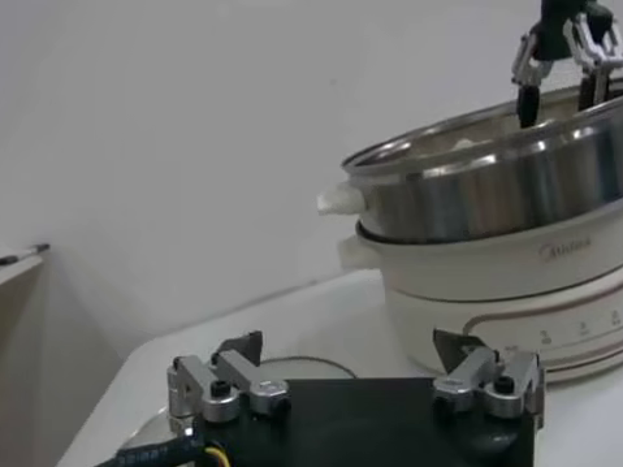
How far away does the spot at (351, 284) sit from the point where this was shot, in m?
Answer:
0.730 metres from the camera.
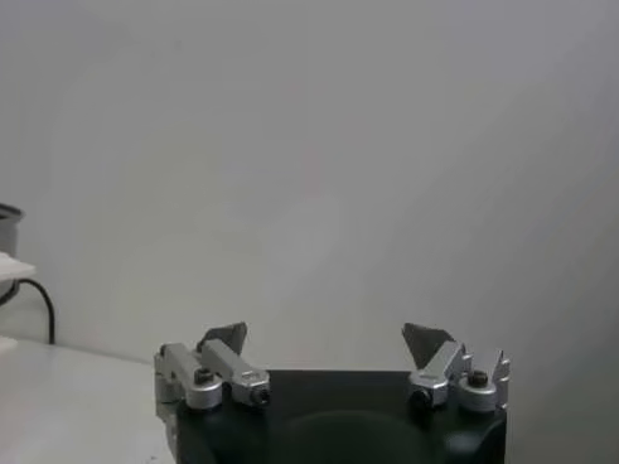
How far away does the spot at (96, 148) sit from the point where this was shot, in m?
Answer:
0.603 metres from the camera.
